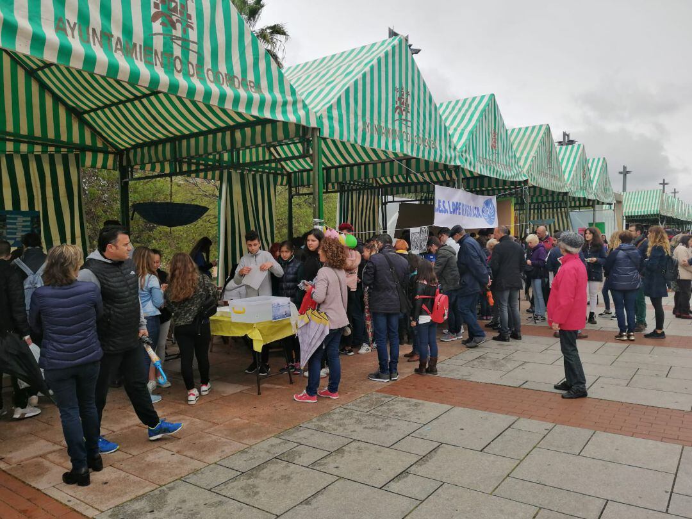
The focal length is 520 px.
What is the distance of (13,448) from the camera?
425 cm

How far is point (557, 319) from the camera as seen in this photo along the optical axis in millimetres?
5281

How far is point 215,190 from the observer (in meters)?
24.5

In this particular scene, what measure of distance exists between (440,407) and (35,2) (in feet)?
15.8

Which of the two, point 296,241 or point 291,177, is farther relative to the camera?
point 291,177

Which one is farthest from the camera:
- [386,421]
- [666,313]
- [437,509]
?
[666,313]

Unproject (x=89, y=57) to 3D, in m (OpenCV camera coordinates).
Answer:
(-2.05, -1.62, 4.17)

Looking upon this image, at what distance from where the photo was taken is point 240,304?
18.3 ft

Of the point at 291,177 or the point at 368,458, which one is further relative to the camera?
the point at 291,177

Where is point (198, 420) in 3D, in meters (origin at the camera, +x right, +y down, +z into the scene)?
(-1.38, 1.51, 4.88)

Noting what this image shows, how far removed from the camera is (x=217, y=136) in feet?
25.1

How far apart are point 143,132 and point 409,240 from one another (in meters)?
4.61

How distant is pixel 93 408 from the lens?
3.74 m

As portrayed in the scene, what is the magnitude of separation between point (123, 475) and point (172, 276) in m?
2.04

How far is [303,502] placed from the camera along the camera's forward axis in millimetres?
3285

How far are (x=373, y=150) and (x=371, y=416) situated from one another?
7.23 meters

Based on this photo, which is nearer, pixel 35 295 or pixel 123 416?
pixel 35 295

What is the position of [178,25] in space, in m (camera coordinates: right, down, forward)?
(-1.59, -2.23, 4.96)

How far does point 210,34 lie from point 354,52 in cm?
362

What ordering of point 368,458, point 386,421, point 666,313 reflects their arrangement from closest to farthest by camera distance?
point 368,458
point 386,421
point 666,313

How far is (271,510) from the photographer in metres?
3.19

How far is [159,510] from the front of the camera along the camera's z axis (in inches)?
127

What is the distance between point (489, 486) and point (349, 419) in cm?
163
